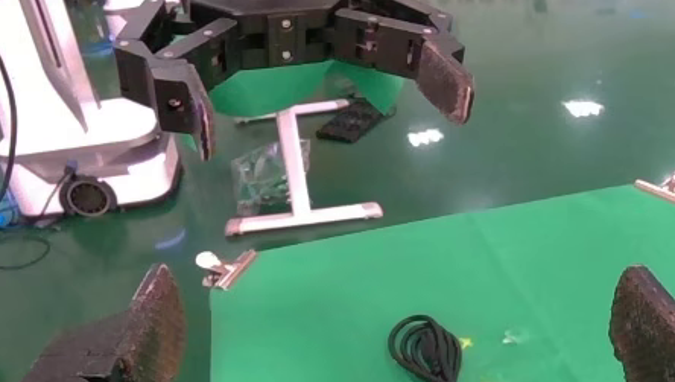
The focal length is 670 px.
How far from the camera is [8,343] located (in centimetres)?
70.0

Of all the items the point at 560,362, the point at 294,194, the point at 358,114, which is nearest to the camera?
the point at 560,362

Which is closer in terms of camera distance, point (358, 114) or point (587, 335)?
point (587, 335)

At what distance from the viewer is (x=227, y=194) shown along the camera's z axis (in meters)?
0.94

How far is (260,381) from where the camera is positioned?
23.95 inches

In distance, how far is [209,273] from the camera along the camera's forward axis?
0.77 metres

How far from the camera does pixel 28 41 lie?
0.88 m

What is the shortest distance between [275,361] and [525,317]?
0.26 meters

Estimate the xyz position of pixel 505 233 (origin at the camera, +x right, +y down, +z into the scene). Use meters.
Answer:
(0.205, 0.053, 0.803)

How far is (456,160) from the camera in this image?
0.97m

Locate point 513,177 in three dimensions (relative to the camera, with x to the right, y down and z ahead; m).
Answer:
(0.243, -0.018, 0.916)

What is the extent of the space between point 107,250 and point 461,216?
0.45m

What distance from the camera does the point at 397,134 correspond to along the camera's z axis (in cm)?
104.7

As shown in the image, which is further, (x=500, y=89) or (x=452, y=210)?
(x=500, y=89)

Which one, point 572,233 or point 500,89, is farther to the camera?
point 500,89

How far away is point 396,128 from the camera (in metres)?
1.06

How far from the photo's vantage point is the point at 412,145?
101.1 centimetres

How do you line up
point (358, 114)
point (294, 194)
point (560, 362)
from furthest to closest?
point (358, 114), point (294, 194), point (560, 362)

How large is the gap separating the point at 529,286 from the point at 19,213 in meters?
0.70

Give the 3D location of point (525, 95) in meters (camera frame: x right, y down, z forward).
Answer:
(0.323, -0.163, 1.149)

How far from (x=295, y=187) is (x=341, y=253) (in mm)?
106

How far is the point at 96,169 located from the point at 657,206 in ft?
2.46

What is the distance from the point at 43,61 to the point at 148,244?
0.897 ft
